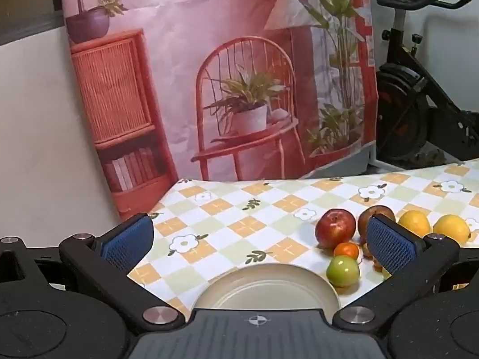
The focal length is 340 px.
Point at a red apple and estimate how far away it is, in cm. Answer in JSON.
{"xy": [335, 227], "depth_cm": 49.9}
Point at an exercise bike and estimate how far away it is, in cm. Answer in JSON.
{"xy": [410, 121], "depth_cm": 152.2}
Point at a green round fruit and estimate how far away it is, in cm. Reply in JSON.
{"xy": [343, 270], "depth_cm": 42.7}
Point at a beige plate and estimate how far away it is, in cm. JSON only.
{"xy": [261, 286], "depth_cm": 45.9}
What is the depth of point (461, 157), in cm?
136.1
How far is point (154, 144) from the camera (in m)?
0.977
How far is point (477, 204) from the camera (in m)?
0.545
